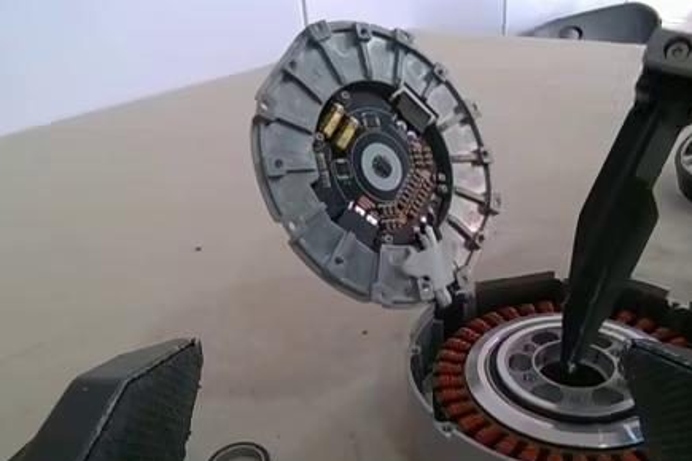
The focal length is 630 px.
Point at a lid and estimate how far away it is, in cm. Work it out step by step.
Location: (373, 159)
Endpoints: (276, 65), (472, 261)
Apparent span = √((472 − 276)² + (261 − 65)²) = 277 px
Actual span ≈ 8.0 cm
Depth = focal length × actual span / apparent span = 630 × 8.0 / 277 = 18.2 cm
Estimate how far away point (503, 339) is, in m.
0.188
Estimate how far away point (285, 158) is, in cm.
16.0
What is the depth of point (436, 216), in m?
0.184
